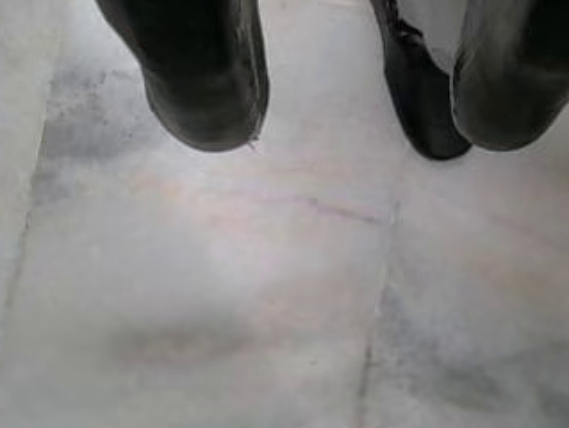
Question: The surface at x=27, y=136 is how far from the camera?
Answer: Roughly 0.629 metres from the viewpoint.

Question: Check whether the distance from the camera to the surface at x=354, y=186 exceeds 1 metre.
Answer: No

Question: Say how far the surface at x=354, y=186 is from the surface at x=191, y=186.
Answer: Somewhere around 0.141 metres.

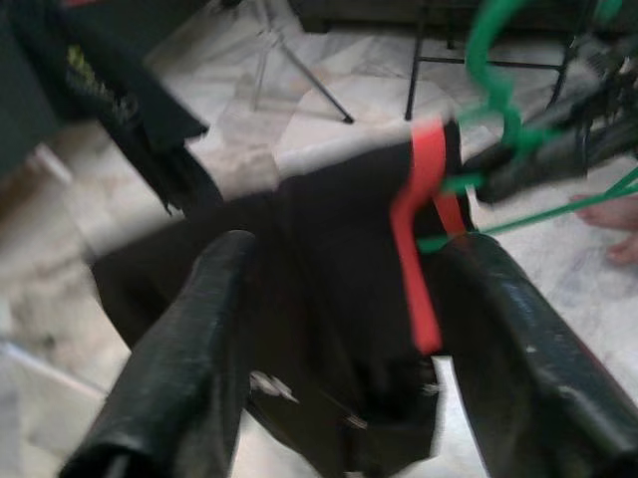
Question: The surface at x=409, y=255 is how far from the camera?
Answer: Roughly 0.211 metres from the viewpoint.

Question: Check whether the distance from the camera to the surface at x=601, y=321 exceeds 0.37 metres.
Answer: Yes

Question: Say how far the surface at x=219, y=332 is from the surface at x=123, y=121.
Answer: Somewhere around 0.886 metres.

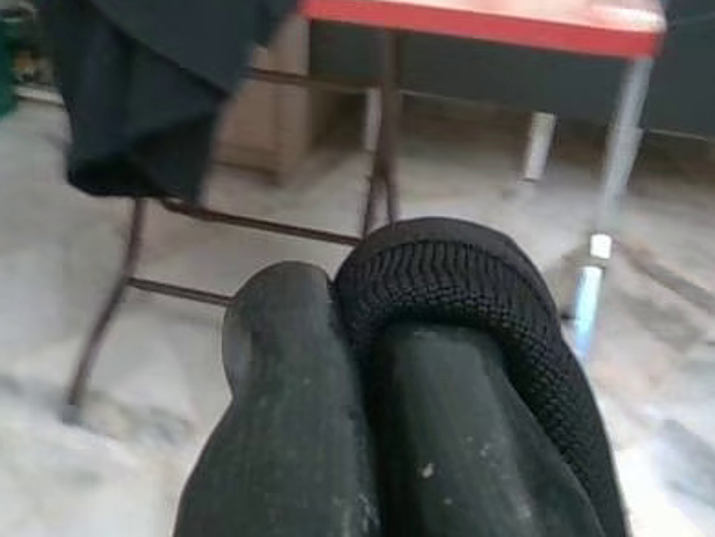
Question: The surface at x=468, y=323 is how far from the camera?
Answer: Roughly 0.082 metres from the viewpoint.

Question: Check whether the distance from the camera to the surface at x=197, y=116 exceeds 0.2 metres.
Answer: Yes

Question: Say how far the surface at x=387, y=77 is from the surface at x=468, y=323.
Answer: Somewhere around 0.880 metres.

